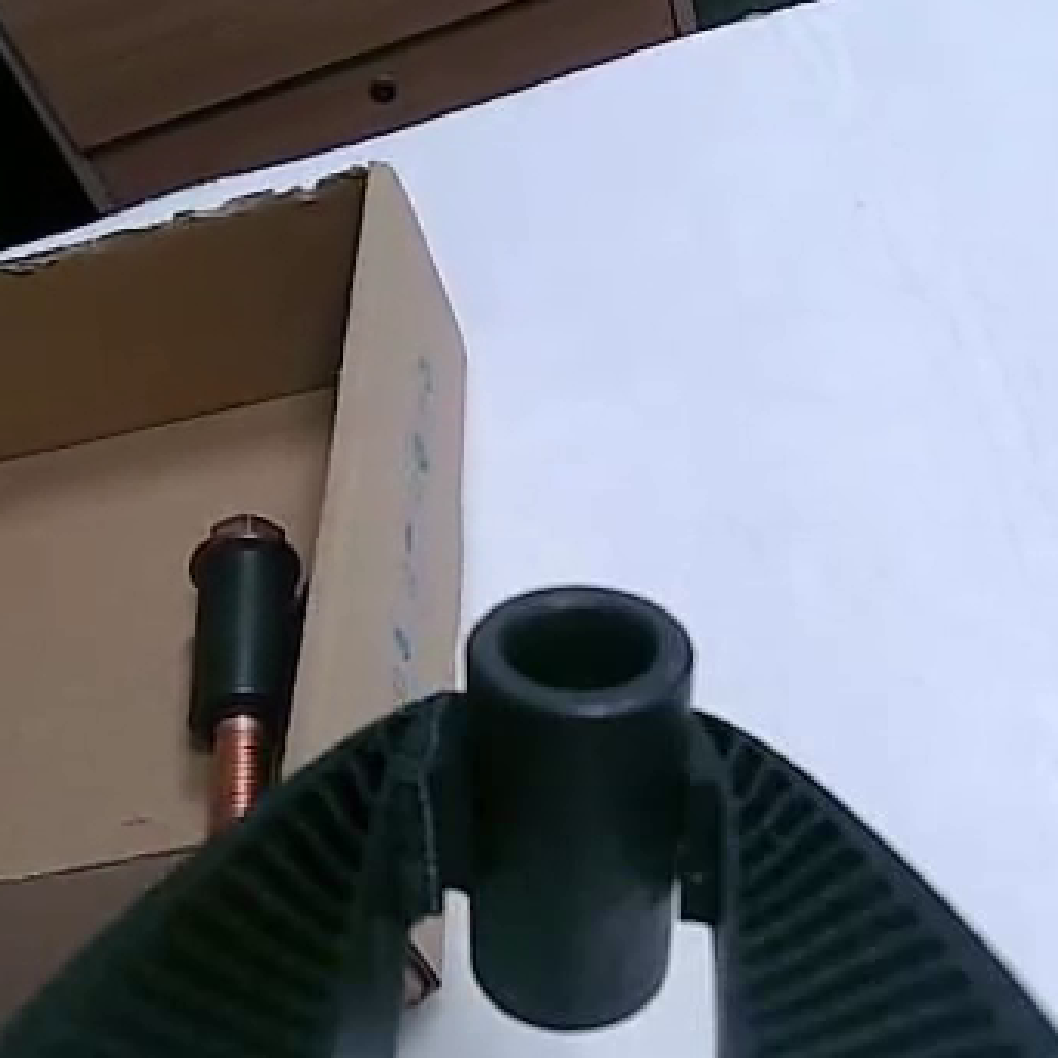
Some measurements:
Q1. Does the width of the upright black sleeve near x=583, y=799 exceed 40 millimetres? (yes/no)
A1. no

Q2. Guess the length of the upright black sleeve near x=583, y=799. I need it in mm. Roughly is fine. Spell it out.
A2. forty-four millimetres

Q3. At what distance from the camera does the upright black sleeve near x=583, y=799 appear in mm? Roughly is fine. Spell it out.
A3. one hundred eighteen millimetres

